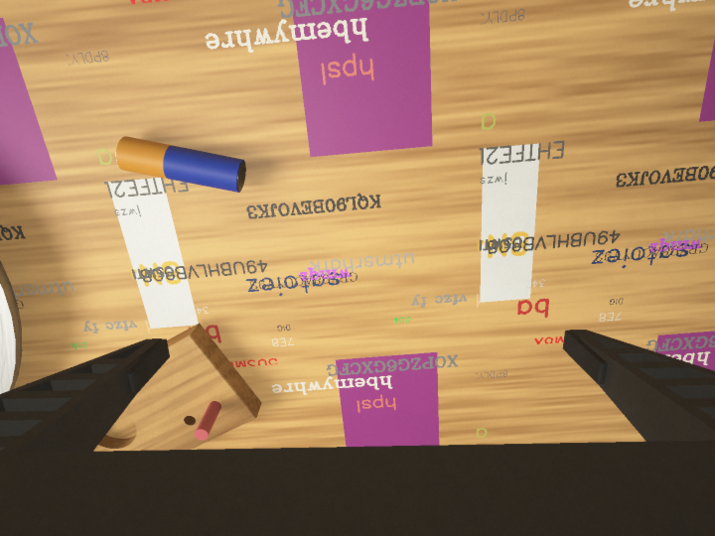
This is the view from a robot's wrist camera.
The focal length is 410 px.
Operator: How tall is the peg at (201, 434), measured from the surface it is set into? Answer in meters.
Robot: 0.020
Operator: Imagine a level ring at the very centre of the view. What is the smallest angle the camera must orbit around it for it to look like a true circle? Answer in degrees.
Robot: 20
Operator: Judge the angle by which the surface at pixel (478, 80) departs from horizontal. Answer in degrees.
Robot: 0
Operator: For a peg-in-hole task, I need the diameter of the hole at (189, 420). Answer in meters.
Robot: 0.006
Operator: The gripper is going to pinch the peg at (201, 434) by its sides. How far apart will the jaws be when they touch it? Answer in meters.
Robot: 0.007
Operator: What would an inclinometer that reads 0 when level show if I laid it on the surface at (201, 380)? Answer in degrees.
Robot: 0
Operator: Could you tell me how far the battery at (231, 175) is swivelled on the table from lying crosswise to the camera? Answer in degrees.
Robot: 11
